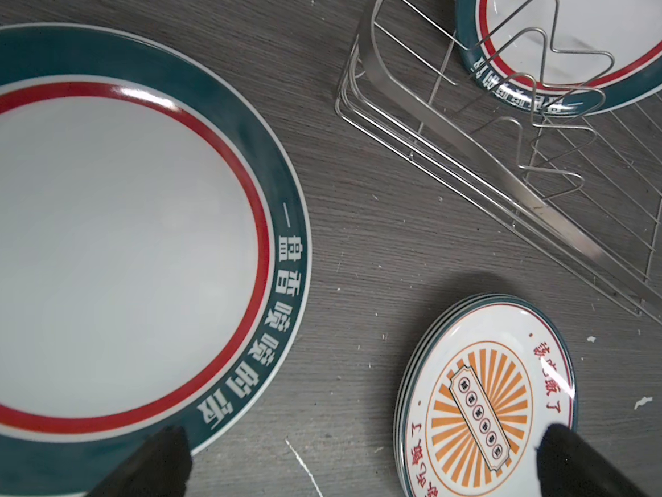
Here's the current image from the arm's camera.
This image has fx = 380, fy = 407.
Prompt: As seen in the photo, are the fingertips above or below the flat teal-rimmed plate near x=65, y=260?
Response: Below.

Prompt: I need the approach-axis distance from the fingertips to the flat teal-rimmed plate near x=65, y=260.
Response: 10.3 cm.

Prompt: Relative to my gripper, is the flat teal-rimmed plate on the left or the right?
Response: Left.

